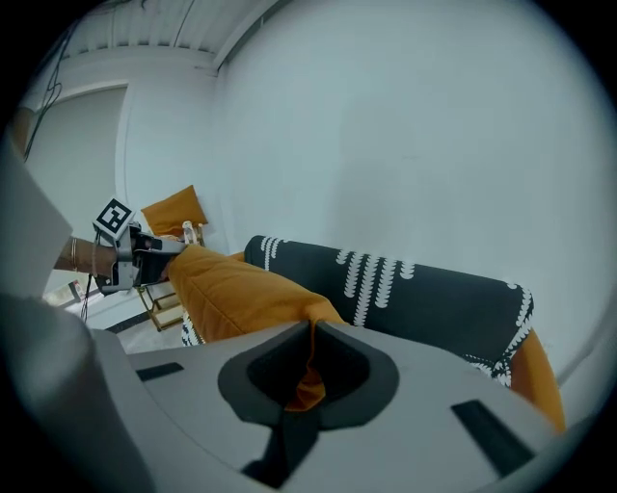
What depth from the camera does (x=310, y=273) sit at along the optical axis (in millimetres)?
726

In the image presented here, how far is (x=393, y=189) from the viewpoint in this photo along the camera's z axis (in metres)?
0.46

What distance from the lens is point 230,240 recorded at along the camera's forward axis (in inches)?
57.62

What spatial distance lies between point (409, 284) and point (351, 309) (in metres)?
0.26

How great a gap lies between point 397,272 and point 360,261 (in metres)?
0.15

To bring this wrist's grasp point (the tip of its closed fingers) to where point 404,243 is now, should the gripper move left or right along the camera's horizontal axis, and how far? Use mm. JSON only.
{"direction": "right", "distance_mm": 350}

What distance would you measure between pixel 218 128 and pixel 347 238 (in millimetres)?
1784

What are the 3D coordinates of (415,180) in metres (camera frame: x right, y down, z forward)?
(0.349, -0.220, 0.410)

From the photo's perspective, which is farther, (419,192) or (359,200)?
(359,200)

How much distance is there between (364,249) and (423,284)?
266mm

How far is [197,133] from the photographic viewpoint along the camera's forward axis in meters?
1.04

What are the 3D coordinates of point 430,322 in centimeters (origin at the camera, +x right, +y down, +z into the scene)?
(41.2, 26.6, 39.0)

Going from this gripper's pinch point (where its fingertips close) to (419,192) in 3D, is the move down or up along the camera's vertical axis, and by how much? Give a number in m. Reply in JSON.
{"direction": "up", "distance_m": 0.233}

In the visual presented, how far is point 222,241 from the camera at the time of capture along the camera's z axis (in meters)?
1.47

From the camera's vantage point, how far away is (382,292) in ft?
1.67

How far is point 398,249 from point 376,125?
0.48m

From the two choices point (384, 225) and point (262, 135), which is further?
point (262, 135)

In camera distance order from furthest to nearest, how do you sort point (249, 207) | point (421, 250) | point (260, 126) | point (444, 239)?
1. point (249, 207)
2. point (260, 126)
3. point (421, 250)
4. point (444, 239)

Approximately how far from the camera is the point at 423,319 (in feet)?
1.33

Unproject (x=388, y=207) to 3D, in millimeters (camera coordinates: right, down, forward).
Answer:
(285, -141, 494)

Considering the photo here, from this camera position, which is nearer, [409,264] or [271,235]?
[409,264]

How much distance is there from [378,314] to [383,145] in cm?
63.3

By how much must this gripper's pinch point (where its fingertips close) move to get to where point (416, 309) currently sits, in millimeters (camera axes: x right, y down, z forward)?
(377, 172, 319)

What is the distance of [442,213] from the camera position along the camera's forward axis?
38.1 centimetres

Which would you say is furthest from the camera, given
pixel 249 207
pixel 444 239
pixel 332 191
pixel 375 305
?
pixel 249 207

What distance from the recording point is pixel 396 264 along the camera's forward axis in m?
0.51

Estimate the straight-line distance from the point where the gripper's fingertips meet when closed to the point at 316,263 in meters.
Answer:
0.60
